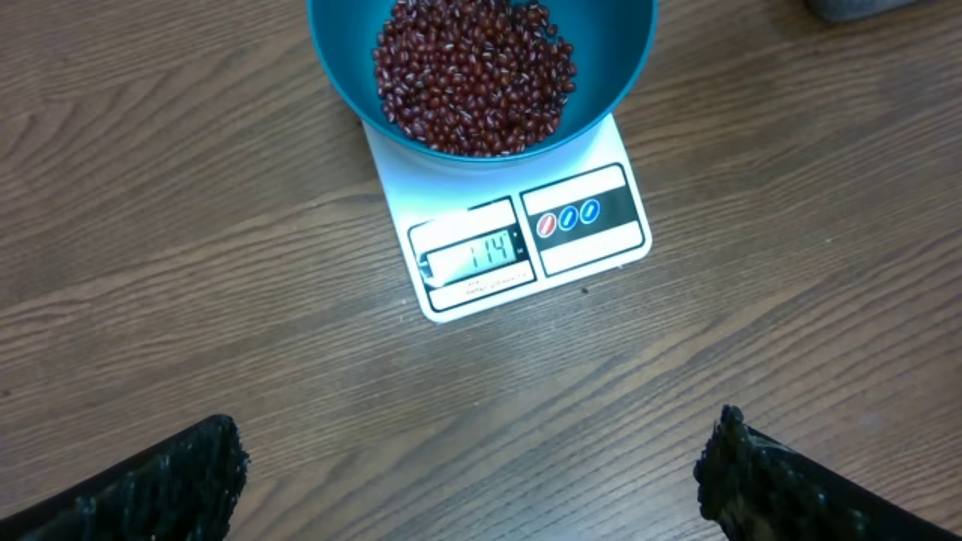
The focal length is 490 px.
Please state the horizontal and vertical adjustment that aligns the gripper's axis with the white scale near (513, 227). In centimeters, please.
Right 1.9 centimeters; down 3.6 centimeters.

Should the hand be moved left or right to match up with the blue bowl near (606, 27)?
Right.

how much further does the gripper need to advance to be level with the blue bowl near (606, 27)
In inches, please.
9.4 inches.

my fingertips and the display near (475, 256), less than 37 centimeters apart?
Yes.

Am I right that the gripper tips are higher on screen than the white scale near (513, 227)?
No.

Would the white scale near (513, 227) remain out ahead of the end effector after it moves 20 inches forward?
No.

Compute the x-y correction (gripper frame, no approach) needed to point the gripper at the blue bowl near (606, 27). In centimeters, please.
Right 7.1 centimeters; up 7.6 centimeters.

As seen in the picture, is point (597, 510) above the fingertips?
No.

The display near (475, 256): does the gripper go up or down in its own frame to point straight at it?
Down.

